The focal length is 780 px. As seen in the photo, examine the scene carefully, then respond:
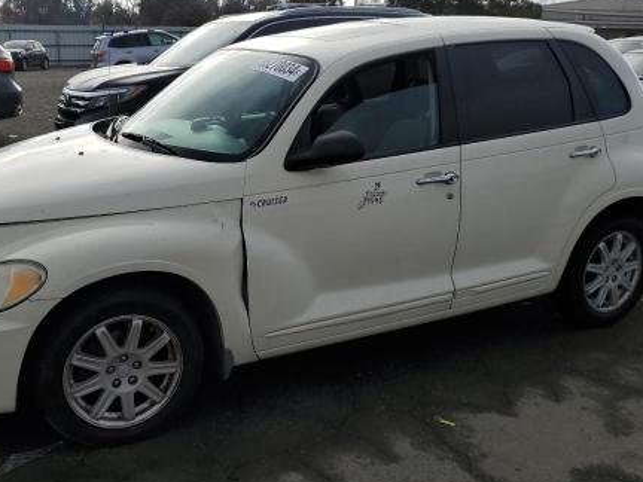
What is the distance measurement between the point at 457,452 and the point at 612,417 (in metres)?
0.87

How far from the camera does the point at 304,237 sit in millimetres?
3501

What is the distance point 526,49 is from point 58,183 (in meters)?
2.58

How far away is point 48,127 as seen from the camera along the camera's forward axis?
12.4 metres

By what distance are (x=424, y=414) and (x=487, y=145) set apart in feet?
4.48

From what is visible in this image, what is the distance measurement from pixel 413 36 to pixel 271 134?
99 cm

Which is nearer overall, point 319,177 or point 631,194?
point 319,177

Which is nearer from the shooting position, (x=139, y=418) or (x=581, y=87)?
(x=139, y=418)

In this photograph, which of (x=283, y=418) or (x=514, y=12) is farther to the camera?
(x=514, y=12)

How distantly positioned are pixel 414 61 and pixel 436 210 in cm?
75

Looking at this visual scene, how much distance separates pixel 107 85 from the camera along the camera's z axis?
27.7 feet

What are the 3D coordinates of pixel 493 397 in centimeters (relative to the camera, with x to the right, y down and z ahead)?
(83, 76, 391)

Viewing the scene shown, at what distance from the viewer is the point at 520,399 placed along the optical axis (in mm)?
3905

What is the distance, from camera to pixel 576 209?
4.33 metres

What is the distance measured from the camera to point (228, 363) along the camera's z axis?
344cm

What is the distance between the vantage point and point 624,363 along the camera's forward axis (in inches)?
172

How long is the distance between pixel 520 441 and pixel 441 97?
1.66 meters

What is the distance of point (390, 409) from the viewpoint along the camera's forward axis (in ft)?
12.2

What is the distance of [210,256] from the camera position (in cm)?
326

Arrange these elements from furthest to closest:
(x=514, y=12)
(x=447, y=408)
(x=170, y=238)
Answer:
(x=514, y=12), (x=447, y=408), (x=170, y=238)

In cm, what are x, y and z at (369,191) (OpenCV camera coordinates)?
(22, -23, 363)

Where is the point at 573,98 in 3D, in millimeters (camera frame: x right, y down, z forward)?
(1373, -778, 4370)

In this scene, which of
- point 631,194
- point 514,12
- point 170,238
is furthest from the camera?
point 514,12
